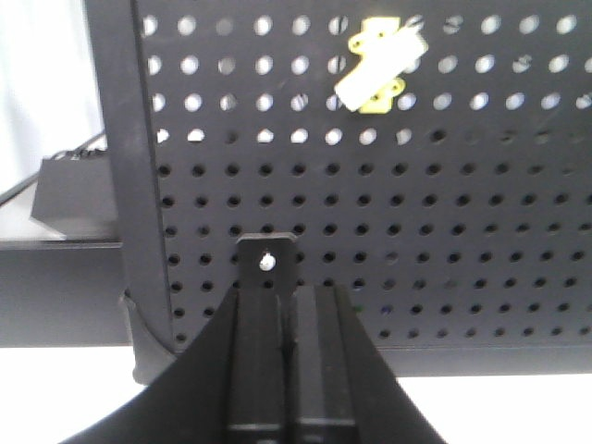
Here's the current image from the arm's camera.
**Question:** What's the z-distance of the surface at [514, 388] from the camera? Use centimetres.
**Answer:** Its depth is about 25.8 centimetres.

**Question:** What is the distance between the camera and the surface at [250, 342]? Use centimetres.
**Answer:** 8.7 centimetres.

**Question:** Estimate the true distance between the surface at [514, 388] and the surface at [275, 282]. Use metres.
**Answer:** I'd say 0.149 metres.

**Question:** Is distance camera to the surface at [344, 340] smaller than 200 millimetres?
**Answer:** yes

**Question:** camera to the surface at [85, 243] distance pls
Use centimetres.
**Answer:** The surface at [85, 243] sits about 26.4 centimetres away.

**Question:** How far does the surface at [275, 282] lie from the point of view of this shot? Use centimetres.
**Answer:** 23.5 centimetres, roughly.

